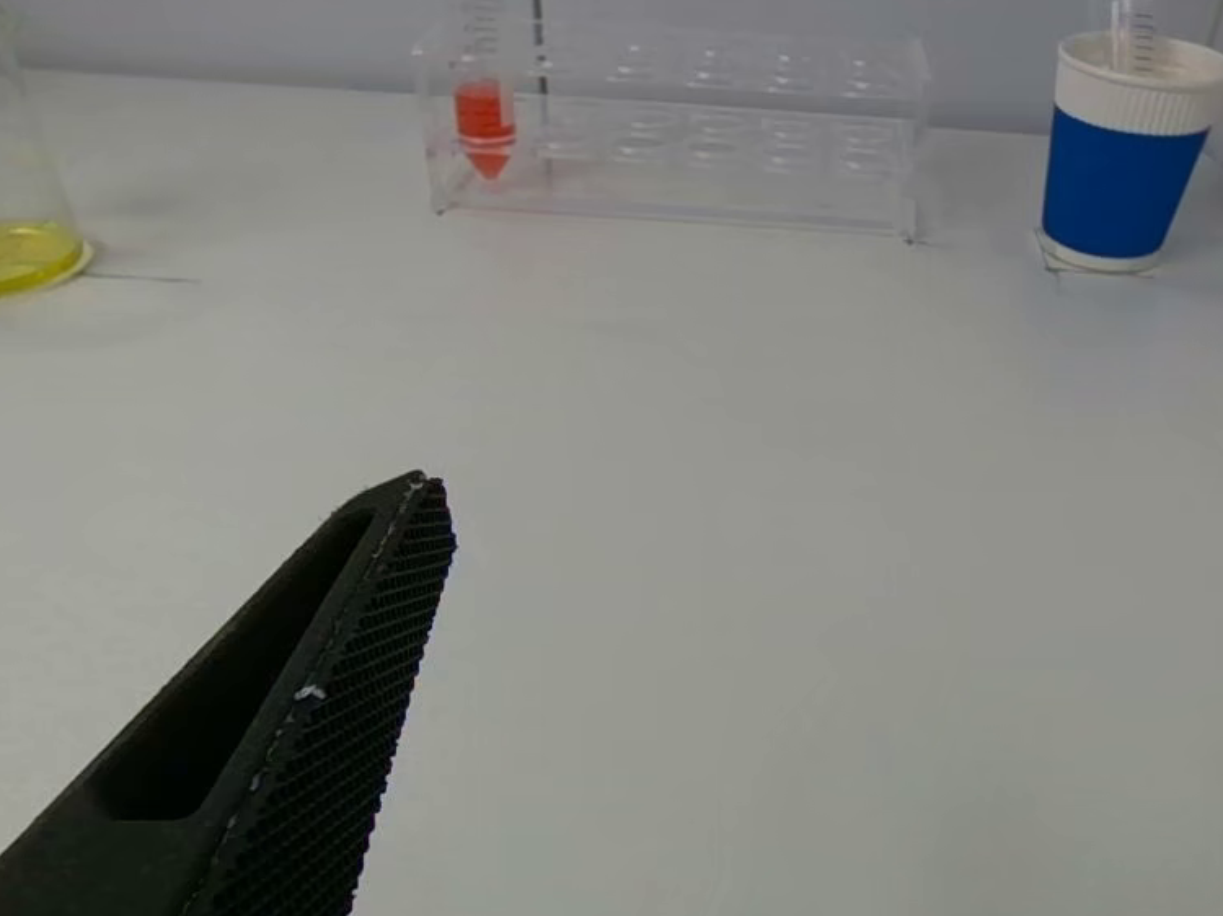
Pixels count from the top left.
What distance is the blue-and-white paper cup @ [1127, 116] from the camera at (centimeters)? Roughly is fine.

45

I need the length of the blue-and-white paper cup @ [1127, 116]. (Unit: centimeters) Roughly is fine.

9

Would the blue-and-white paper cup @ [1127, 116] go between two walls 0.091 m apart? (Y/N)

Y

